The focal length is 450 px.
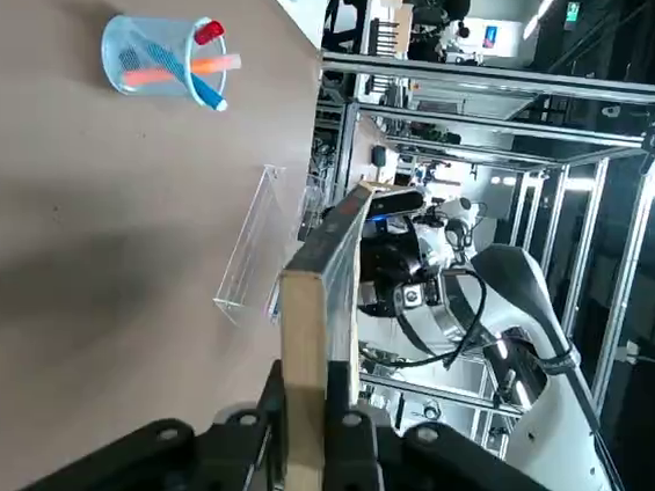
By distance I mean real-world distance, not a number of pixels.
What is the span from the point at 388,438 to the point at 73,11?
0.48 meters

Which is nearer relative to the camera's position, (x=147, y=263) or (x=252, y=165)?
(x=147, y=263)

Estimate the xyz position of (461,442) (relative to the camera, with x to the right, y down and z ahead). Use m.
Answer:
(0.030, 0.044, 0.100)

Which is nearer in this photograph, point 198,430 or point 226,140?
point 226,140

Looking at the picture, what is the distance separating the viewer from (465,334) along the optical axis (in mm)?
591

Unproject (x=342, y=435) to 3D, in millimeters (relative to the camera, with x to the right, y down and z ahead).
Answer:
(4, 44, 104)

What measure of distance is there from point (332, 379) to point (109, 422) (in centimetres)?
56.5

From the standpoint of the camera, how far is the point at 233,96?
76.5 centimetres

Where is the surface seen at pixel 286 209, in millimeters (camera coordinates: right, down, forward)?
(-104, -95, 1164)

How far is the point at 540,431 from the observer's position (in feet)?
1.95

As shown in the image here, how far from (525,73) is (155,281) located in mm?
973

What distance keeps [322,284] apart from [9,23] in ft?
1.32

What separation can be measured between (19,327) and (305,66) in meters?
0.90

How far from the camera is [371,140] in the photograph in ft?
7.88

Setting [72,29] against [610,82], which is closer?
[72,29]

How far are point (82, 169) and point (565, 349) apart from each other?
2.063ft

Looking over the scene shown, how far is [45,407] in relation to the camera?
474 millimetres

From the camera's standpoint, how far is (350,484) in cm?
8.0

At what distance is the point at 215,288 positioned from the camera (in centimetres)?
83.3

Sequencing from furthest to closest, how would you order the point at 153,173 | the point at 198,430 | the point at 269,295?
1. the point at 269,295
2. the point at 198,430
3. the point at 153,173

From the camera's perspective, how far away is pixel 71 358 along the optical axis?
1.638ft

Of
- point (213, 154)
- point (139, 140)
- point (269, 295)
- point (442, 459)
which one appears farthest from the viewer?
point (269, 295)

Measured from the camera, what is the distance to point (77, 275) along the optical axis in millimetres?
485
